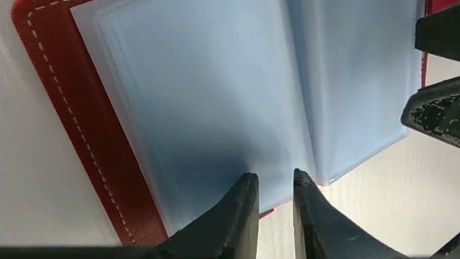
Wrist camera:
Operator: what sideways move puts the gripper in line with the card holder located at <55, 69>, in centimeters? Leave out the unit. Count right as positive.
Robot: -5.4
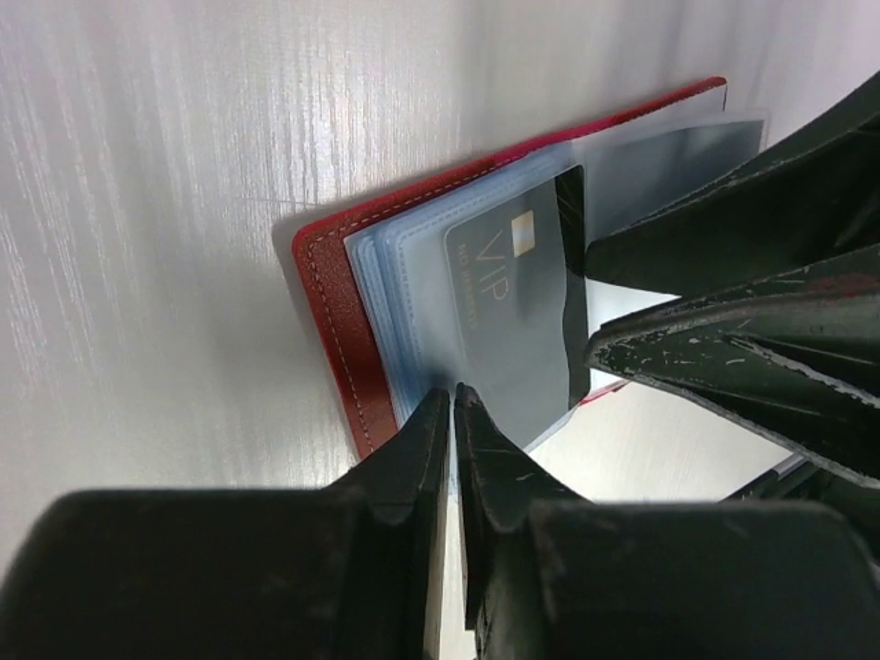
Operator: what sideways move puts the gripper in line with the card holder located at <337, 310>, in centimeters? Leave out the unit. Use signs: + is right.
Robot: -2.7
